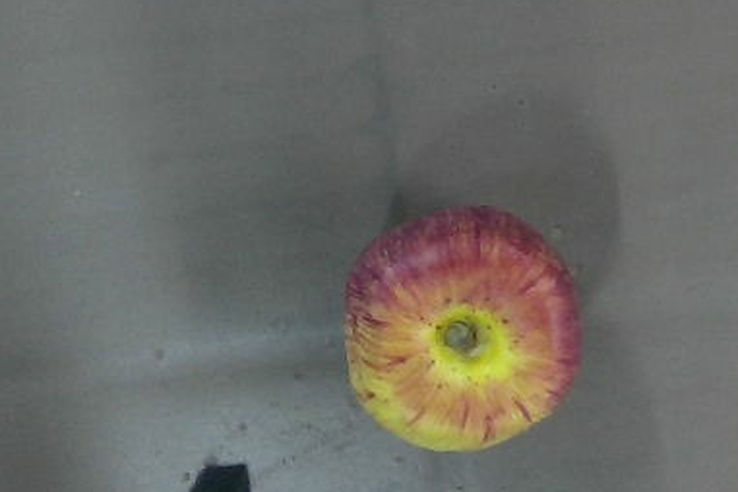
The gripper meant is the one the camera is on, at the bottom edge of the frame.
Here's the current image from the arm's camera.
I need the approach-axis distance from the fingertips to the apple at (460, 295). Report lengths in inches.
3.1in
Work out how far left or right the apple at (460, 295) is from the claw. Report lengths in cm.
left by 1.1cm
